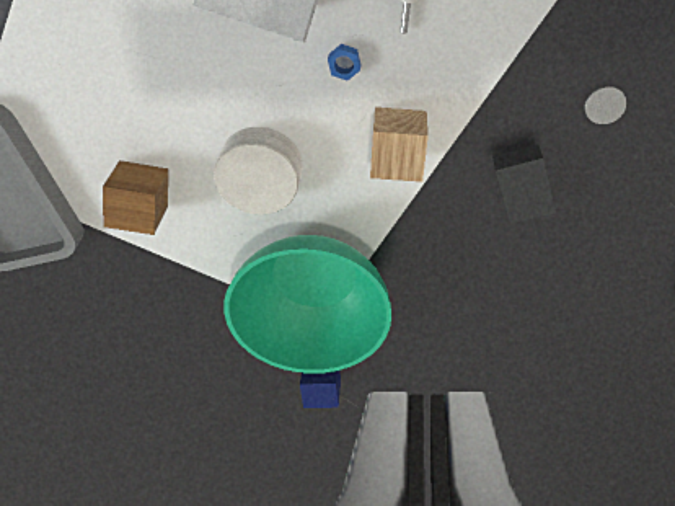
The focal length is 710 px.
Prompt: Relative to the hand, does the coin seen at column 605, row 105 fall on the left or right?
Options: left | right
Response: right

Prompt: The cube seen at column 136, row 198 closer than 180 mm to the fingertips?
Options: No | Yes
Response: No

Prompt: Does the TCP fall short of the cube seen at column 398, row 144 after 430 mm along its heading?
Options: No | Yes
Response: No

